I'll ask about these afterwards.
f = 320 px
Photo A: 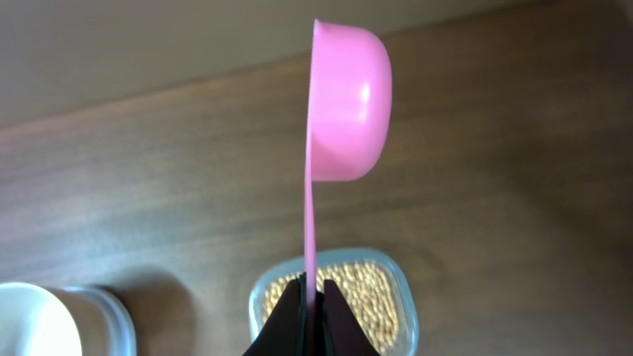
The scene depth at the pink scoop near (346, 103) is 11.1 centimeters.
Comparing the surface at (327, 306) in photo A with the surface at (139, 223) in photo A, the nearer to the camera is the surface at (327, 306) in photo A.
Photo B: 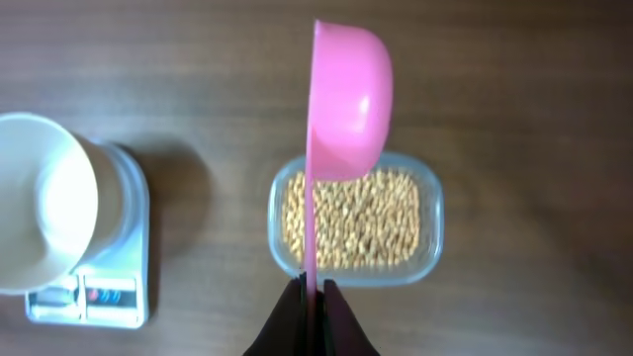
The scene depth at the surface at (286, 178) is 30.7 centimeters.
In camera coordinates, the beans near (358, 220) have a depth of 32.0 centimeters.
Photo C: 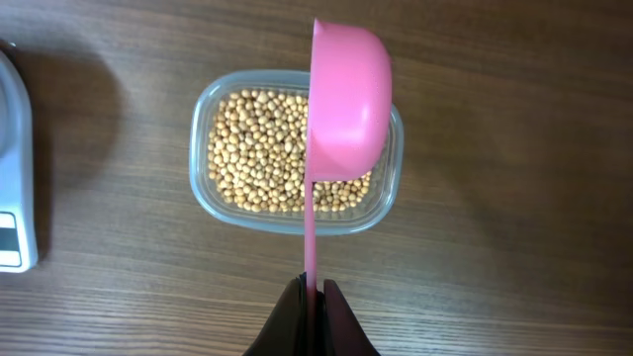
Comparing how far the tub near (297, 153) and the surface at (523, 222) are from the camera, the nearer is the tub near (297, 153).
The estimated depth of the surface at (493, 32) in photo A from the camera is 45.8 centimeters.
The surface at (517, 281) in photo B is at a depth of 34.6 centimeters.
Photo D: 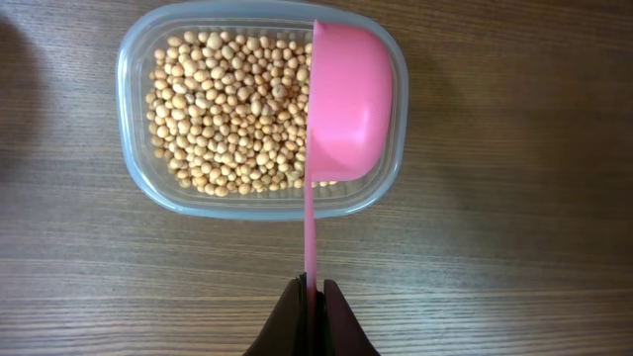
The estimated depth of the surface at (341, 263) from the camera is 28.6 centimeters.
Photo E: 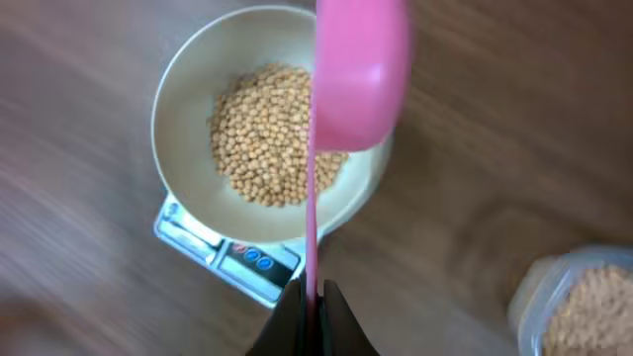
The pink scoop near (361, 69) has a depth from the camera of 11.7 centimeters.
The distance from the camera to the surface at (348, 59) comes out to 11.6 centimeters.
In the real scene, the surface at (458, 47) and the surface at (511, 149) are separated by 11.0 centimeters, point to point.
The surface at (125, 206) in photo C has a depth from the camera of 31.2 centimeters.
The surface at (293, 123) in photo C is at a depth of 26.2 centimeters.
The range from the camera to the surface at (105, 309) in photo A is 37.1 centimeters.
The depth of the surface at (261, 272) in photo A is 40.0 centimeters.
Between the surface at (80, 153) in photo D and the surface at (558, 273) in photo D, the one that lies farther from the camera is the surface at (558, 273) in photo D.
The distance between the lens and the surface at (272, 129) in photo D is 20.2 centimeters.
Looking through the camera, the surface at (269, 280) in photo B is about 37.3 centimeters away.
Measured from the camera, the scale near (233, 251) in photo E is 31.0 centimeters away.
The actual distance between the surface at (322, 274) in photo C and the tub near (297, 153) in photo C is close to 13.9 centimeters.
